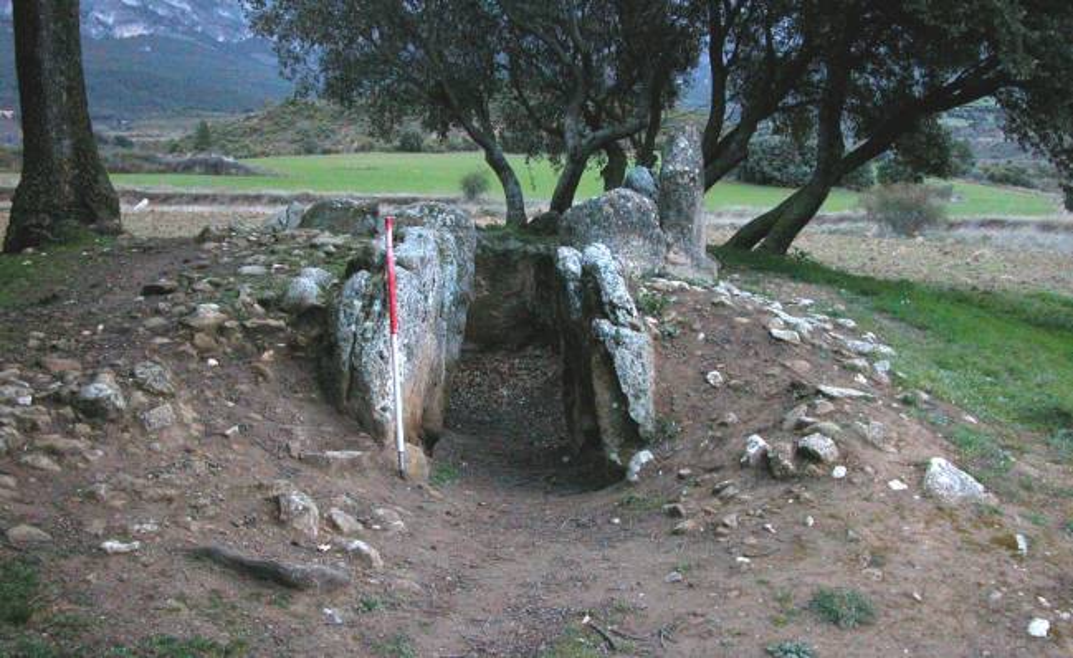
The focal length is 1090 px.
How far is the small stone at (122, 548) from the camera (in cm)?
739.1
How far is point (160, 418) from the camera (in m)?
9.211
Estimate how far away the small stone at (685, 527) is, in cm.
941.4
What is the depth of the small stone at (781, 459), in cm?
988.3
